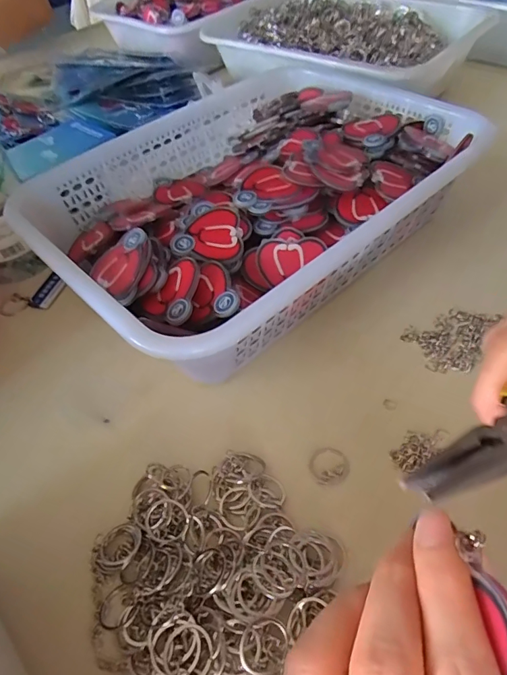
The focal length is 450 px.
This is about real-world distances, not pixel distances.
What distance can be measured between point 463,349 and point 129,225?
0.28m

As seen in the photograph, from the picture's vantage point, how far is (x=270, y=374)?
33.0cm

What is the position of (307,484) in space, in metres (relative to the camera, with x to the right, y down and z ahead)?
(0.034, 0.091, 0.272)

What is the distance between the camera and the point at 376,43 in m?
0.57

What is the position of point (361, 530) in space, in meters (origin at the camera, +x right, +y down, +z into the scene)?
(0.063, 0.113, 0.253)

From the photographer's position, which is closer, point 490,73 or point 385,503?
point 385,503

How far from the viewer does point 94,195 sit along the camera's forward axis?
420 mm

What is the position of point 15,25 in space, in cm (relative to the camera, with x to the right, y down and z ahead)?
(-43.0, -56.5, 84.2)

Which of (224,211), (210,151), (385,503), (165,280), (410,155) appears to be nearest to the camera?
(385,503)

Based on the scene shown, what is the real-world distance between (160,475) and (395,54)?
1.834ft

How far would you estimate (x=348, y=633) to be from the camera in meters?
0.12

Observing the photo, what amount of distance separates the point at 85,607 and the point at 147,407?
126 millimetres

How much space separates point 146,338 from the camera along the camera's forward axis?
260 mm

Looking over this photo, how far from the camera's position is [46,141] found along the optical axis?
0.52 m

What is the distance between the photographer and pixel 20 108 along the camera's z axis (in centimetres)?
62.2

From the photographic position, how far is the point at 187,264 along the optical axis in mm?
319

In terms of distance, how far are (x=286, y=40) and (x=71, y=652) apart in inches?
26.47

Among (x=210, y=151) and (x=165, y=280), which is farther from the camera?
(x=210, y=151)

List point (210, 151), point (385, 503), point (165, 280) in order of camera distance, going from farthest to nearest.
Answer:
point (210, 151) > point (165, 280) > point (385, 503)

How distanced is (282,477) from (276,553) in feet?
0.16

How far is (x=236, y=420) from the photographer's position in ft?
1.00

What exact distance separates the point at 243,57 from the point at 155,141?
239 mm

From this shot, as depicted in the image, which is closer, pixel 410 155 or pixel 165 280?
pixel 165 280
